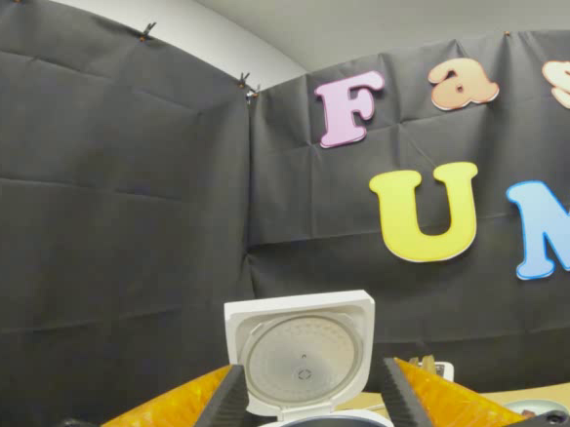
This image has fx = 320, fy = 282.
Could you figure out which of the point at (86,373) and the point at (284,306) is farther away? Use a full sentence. Between the point at (86,373) and the point at (284,306), the object deeper in the scene is the point at (86,373).
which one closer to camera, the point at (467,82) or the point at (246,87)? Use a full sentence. In the comparison between the point at (467,82) and the point at (246,87), the closer to the camera is the point at (467,82).
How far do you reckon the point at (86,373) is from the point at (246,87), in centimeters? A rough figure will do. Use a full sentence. The point at (86,373) and the point at (246,87) are 157 cm apart.
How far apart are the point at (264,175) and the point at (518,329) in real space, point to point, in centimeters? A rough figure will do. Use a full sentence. The vector from the point at (264,175) to the point at (518,329) has a length of 115 cm.
